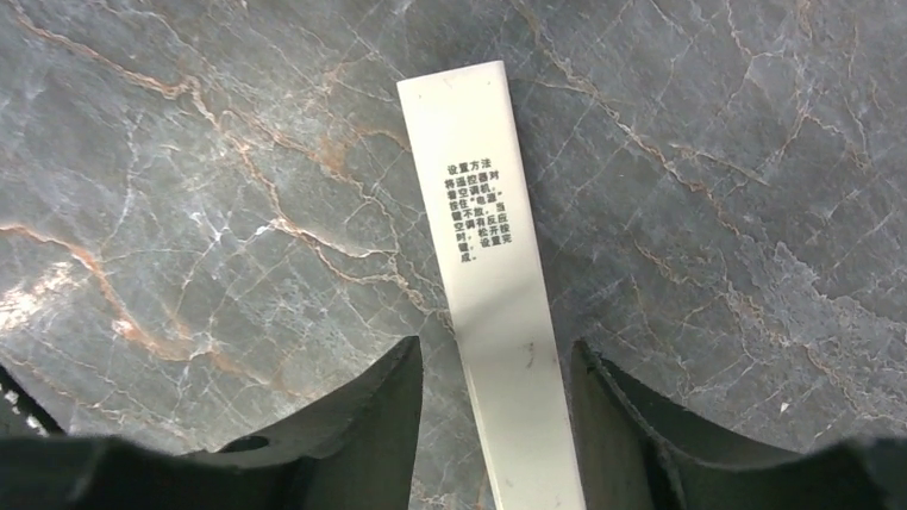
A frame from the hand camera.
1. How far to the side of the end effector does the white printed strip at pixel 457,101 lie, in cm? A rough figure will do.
left: 1
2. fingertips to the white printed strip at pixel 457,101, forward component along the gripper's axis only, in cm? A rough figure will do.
4
